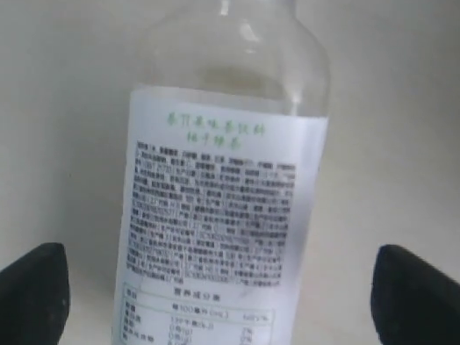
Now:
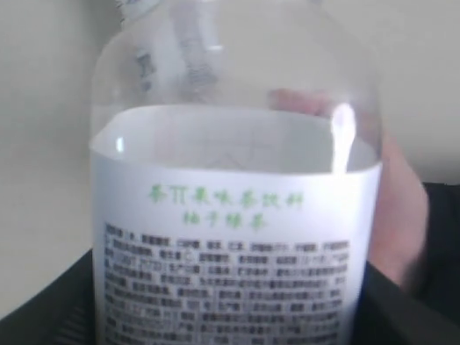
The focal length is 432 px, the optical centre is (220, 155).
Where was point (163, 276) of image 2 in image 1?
moved
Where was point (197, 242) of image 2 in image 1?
moved
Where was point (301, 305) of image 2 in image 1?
moved
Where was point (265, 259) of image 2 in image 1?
moved
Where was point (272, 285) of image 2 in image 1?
moved
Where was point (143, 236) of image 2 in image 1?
moved
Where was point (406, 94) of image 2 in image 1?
out of view
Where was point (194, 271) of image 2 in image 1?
moved
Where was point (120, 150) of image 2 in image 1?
moved
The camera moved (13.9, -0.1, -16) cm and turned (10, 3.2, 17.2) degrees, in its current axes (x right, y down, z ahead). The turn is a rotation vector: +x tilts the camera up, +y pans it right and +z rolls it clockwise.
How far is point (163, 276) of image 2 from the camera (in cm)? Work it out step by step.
Match in image 1: it moved, so can't triangulate
Depth by eye: about 8.1 cm
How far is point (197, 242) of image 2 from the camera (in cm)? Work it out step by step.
Match in image 1: it moved, so can't triangulate
Depth by eye: about 8.0 cm
